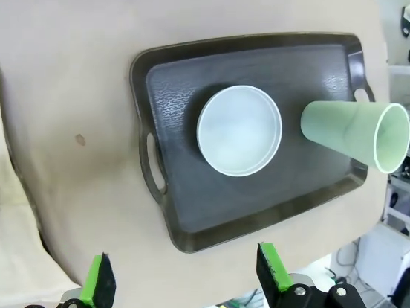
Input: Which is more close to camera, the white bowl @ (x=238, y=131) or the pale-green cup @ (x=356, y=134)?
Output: The pale-green cup.
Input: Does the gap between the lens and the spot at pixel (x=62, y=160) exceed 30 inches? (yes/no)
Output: No.
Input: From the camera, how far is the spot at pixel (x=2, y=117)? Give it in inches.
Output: 11.2 inches.
